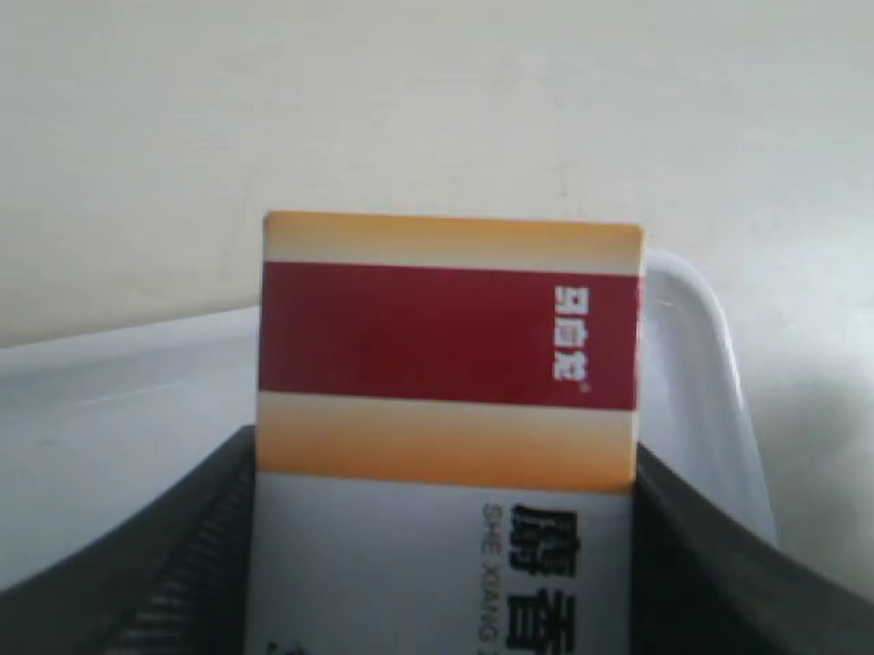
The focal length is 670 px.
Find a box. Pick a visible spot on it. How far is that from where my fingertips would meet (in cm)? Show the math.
Where the fingertips would meet: at (443, 476), depth: about 12.0 cm
Box: at (447, 378), depth: about 9.9 cm
Ahead = object depth - fingertip depth = 9.9 - 12.0 = -2.1 cm
Right of the fingertips: about 0.0 cm
Down from the fingertips: about -2.0 cm
Distance = sqrt(ahead^2 + right^2 + down^2) = sqrt((-2.1)^2 + 0.0^2 + (-2.0)^2) = 2.9 cm
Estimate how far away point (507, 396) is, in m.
0.098
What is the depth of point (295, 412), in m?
0.099
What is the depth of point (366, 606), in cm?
9.8
